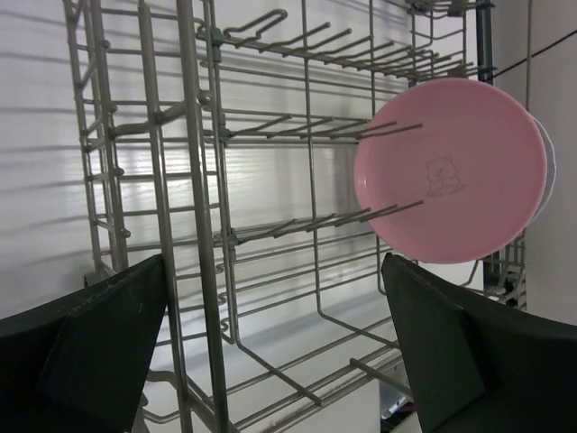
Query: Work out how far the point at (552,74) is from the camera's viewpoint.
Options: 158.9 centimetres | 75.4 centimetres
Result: 75.4 centimetres
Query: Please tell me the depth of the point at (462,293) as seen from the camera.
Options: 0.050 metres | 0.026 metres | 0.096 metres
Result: 0.096 metres
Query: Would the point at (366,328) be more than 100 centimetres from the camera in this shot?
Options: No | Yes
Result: No
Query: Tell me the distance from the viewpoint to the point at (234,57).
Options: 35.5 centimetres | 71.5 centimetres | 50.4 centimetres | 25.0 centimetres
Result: 35.5 centimetres
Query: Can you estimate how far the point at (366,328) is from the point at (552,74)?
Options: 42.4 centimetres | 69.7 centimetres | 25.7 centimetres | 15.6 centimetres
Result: 69.7 centimetres
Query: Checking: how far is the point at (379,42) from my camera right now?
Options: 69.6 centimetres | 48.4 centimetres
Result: 48.4 centimetres
